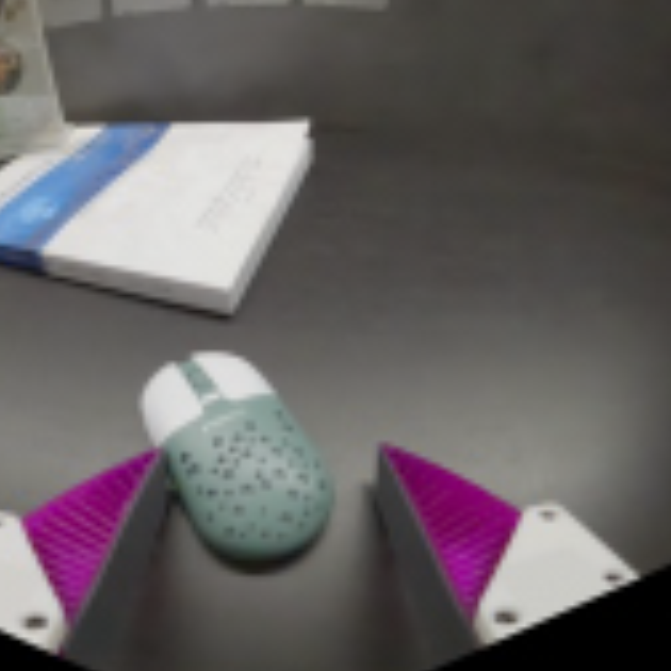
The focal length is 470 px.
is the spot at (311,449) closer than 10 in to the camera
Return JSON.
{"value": true}
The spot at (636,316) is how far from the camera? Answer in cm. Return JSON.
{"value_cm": 30.5}
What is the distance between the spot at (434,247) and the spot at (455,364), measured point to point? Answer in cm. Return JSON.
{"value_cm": 11.5}
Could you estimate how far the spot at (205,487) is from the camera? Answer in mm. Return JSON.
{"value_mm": 163}
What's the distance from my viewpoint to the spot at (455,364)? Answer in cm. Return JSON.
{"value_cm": 26.1}
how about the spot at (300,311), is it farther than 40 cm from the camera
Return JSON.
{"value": false}
